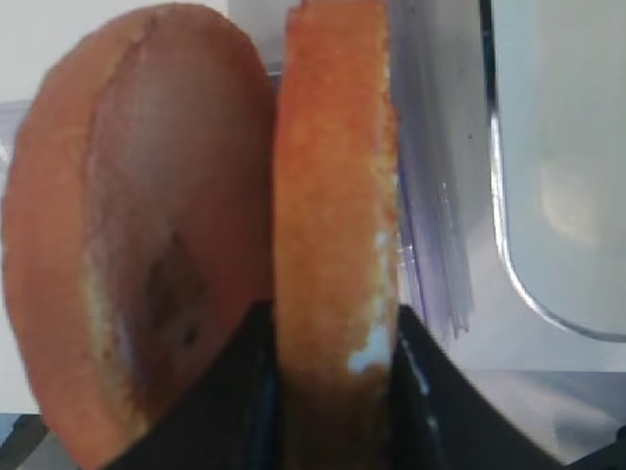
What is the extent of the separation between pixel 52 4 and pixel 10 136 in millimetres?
48

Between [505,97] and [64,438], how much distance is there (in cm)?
12.0

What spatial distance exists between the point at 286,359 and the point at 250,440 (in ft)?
0.049

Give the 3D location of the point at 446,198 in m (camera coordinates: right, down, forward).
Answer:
(0.036, -0.010, 0.184)

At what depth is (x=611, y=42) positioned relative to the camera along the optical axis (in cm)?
15.1

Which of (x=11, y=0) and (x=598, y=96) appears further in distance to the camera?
(x=11, y=0)

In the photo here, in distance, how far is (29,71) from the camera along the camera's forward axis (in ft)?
0.641

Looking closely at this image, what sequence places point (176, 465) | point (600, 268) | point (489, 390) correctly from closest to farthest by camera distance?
point (176, 465)
point (600, 268)
point (489, 390)

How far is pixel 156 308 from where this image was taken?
11.1 centimetres

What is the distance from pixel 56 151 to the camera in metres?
0.101

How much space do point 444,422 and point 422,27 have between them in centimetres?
10.6

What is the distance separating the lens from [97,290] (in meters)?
0.101

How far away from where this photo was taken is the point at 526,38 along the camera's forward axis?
0.506 ft

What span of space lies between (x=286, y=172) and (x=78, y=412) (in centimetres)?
5.1

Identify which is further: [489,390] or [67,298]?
[489,390]

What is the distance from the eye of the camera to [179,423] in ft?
0.268

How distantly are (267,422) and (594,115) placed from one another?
115mm

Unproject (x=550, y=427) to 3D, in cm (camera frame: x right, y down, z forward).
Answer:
(17.6, 14.2, 51.8)

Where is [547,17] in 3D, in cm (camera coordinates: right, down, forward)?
(5.3, -5.0, 15.1)

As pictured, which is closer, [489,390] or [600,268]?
[600,268]

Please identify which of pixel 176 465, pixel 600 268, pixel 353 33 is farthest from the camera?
pixel 600 268

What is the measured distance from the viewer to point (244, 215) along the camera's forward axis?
0.140m

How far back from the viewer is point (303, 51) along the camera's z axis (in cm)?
9.2
